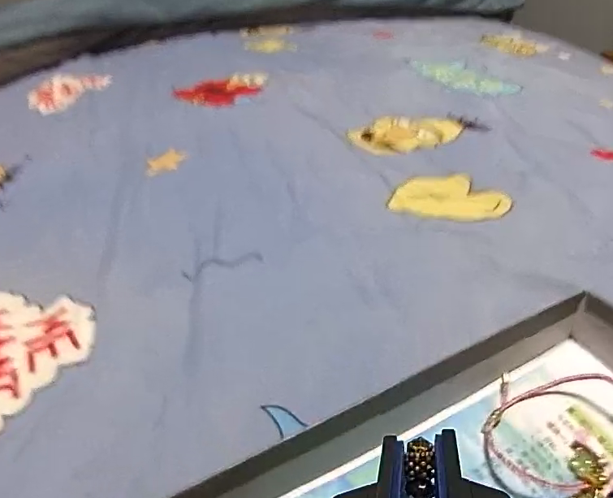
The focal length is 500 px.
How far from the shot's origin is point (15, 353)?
283mm

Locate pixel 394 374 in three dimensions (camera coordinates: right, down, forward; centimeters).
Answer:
(4.5, 6.5, 25.3)

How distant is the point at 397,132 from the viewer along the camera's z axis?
1.671 ft

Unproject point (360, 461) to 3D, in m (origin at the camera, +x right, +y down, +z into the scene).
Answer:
(0.022, 0.095, 0.210)

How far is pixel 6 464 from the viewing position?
21.8 centimetres

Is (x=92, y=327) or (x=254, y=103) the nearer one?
(x=92, y=327)

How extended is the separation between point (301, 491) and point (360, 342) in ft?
0.317

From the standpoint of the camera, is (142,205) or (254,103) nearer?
(142,205)

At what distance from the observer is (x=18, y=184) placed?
48.1 centimetres

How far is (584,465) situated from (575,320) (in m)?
0.086

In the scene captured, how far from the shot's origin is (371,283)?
31.3 centimetres

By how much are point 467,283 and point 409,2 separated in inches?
36.86

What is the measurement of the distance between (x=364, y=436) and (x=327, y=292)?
11.6cm

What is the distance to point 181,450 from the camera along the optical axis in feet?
0.740

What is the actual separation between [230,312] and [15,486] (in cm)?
16.4

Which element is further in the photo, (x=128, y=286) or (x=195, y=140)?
(x=195, y=140)

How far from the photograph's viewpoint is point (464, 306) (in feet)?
0.951

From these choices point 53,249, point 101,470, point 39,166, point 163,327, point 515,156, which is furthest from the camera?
point 39,166

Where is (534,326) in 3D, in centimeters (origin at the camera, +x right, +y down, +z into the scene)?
(11.5, 3.8, 23.3)

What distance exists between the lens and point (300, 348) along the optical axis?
273 mm

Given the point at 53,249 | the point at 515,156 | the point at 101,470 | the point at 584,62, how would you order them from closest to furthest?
1. the point at 101,470
2. the point at 53,249
3. the point at 515,156
4. the point at 584,62

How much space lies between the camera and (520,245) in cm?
33.6

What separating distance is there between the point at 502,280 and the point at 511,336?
0.279ft
